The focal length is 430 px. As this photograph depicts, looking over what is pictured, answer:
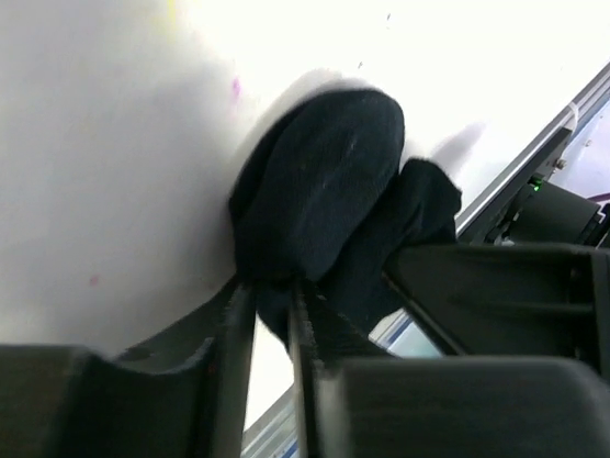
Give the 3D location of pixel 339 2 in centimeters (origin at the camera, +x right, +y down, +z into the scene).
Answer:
(0.9, -6.2, 11.6)

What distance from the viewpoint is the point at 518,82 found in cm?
26.5

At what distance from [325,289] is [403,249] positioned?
41mm

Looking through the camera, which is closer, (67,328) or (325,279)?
(67,328)

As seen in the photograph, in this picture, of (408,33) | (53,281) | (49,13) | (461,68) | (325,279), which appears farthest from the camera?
(461,68)

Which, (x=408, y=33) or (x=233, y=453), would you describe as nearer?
(x=233, y=453)

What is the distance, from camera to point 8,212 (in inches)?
3.07

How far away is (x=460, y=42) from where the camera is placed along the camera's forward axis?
0.180 meters

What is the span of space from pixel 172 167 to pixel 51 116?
0.031 m

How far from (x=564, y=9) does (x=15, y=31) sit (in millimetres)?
295

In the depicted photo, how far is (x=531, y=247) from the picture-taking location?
17.1 cm

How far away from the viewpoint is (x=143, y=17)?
0.258ft

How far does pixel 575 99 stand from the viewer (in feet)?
1.444

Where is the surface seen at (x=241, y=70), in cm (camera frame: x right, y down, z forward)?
(-1.5, -3.8, 10.3)

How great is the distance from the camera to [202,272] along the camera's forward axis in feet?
0.432

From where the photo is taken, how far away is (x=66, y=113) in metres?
0.077

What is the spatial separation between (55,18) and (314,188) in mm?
80

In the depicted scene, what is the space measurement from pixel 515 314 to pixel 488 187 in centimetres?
20.6

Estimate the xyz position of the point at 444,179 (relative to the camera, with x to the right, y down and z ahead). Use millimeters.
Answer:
(59, -21, 183)

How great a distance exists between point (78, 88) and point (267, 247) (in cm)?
6.9

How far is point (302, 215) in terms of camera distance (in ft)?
0.430

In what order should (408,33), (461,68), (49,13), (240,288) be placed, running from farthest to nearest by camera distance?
(461,68), (408,33), (240,288), (49,13)
